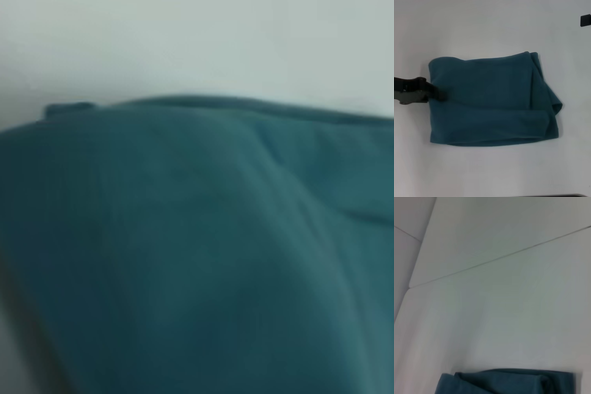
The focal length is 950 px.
The actual distance between point column 41, row 105 and point column 33, row 20 is close to 2 cm.
The actual distance between point column 33, row 390 and point column 109, row 98 is close to 8 cm.
The actual distance between point column 384, row 47 and point column 35, row 93 is close to 24 cm.
The camera sees point column 35, row 93 at a depth of 23 cm.
The picture puts point column 33, row 20 at a depth of 23 cm.
The estimated depth of point column 109, row 98 from the camera is 25 cm.
Looking through the camera, point column 384, row 47 is about 43 cm away.
